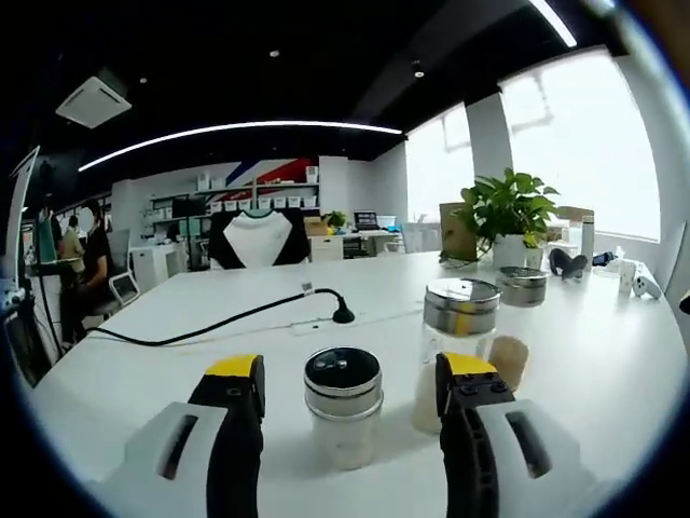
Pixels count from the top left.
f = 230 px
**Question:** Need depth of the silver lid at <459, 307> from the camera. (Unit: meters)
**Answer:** Approximately 0.120m.

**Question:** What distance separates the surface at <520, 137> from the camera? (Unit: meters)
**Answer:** It's roughly 1.715m from the lens.

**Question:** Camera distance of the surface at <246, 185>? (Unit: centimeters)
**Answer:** About 436.9cm from the camera.

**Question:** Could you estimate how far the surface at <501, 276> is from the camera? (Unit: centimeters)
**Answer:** Maybe 16.6cm.

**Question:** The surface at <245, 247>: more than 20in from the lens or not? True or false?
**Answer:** True.

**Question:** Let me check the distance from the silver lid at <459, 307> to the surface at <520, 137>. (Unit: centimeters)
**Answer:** approx 273.8cm

